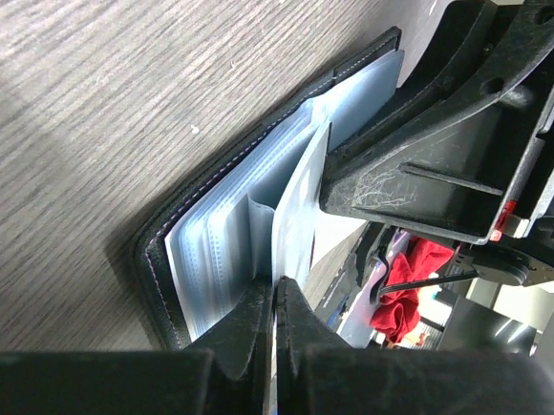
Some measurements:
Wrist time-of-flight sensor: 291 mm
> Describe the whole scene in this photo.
A black case with pale stitching and clear plastic sleeves lies on a grey wood-grain surface, with black gripper parts reaching in at the right and along the bottom edge. A bright red cloth and other cluttered items can be seen in the background at the right.
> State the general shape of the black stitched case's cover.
It is rectangular with rounded corners.
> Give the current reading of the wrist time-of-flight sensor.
291 mm
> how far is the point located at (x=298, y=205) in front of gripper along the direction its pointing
18 mm.
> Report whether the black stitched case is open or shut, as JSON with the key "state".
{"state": "open"}
